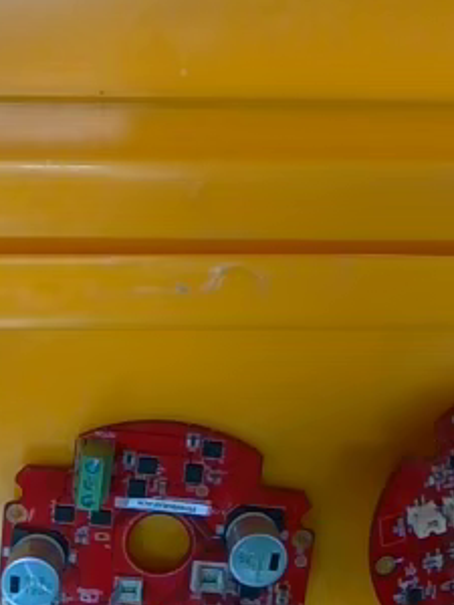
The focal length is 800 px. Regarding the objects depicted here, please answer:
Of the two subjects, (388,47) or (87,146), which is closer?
(87,146)

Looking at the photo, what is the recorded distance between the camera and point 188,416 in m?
0.229

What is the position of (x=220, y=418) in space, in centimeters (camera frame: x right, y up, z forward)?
(-0.2, -3.3, 23.0)

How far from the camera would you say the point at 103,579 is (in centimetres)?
23.5

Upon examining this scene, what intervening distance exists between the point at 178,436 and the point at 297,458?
36mm

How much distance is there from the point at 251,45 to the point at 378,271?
0.078 meters

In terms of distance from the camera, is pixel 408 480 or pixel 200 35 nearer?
pixel 200 35

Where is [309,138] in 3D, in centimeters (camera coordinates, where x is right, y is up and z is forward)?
(1.7, 3.5, 16.7)

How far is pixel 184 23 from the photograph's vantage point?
0.639 ft

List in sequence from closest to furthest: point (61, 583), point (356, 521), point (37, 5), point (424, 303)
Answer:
point (424, 303) → point (37, 5) → point (61, 583) → point (356, 521)

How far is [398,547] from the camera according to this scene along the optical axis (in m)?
0.231

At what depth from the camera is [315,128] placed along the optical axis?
0.589 feet

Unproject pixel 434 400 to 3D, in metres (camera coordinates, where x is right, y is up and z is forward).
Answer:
(0.059, -0.028, 0.231)

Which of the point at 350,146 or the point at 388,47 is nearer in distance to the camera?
the point at 350,146

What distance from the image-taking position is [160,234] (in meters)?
0.147

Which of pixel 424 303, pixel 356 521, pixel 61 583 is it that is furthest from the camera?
pixel 356 521

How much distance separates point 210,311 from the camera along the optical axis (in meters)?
0.152

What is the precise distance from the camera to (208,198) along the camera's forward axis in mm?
145

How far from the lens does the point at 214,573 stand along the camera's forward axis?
23.7 cm

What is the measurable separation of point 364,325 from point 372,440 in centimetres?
8.8

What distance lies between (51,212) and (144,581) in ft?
0.446

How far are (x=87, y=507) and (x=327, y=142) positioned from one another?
0.401ft

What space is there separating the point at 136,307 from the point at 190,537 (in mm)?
111
